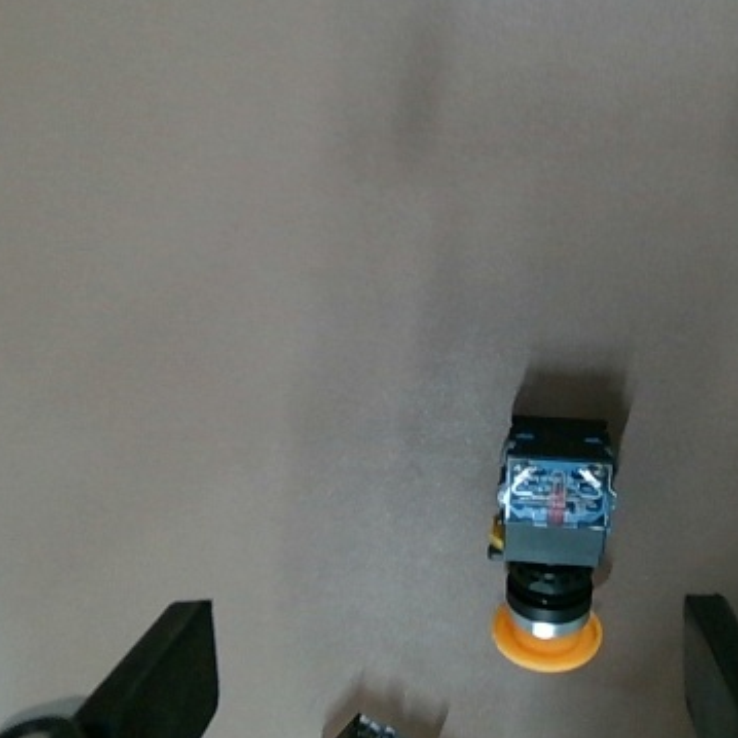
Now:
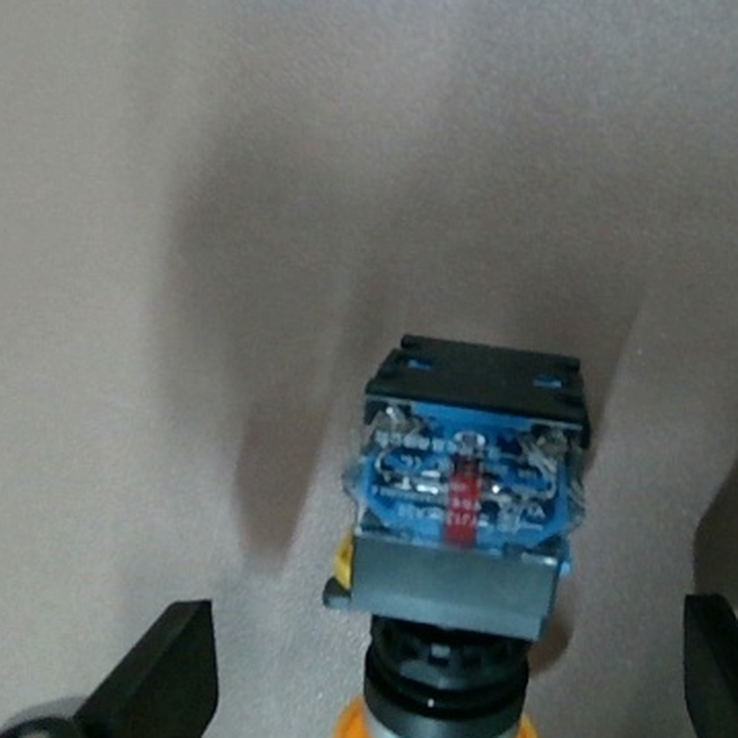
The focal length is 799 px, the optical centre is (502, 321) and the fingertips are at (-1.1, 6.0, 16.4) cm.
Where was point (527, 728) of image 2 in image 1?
[593, 615]
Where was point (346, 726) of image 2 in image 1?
[499, 616]
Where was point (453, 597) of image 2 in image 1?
[554, 549]
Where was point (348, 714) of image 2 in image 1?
[499, 610]
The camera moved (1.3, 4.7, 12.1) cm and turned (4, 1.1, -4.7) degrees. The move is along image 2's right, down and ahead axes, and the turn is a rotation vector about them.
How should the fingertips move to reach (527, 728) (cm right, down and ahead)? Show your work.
In image 1: (593, 615)
Lens distortion: small
Without the rotation = (593, 615) rotated by (-4, -1.1, 4.7) degrees = (553, 686)
Shift in y = 686 − 728 = -42 px
Pixels from centre = 686 − 321 = 365 px
Depth = (focal length × move down − pixels from centre × move ahead) / shift = (799 × 4.7 − 365 × 12.1) / (-42) = (3755.3 − 4416.5) / (-42) = -661.2 / (-42) = 15.7 cm
Right of the camera = (x − centre x) × depth / focal length = (527 − 502) × 15.7 / 799 = 0.5 cm
Down from the camera = (y − centre y) × depth / focal length = (728 − 321) × 15.7 / 799 = 8.0 cm
From the fingertips = (right, down, depth) − fingertips = (0.5, 8.0, 15.7) − (-1.1, 6.0, 16.4) = (1.6, 2.0, -0.7) cm
If I closed now, would that point be between the fingertips? no
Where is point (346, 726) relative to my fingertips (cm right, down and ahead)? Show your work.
In image 1: (499, 616)
Lens distortion: small
Without the rotation = (499, 616) rotated by (-4, -1.1, 4.7) degrees = (456, 679)
Shift in x = 456 − 346 = 110 px
Pixels from centre = 456 − 502 = -46 px
Depth = (focal length × move right − pixels from centre × move ahead) / shift = (799 × 1.3 − (-46) × 12.1) / 110 = (1038.7 − (-556.6)) / 110 = 1595.3 / 110 = 14.5 cm
Right of the camera = (x − centre x) × depth / focal length = (346 − 502) × 14.5 / 799 = -2.8 cm
Down from the camera = (y − centre y) × depth / focal length = (726 − 321) × 14.5 / 799 = 7.3 cm
From the fingertips = (right, down, depth) − fingertips = (-2.8, 7.3, 14.5) − (-1.1, 6.0, 16.4) = (-1.7, 1.3, -1.9) cm
If I closed now, would that point be between the fingertips? maybe
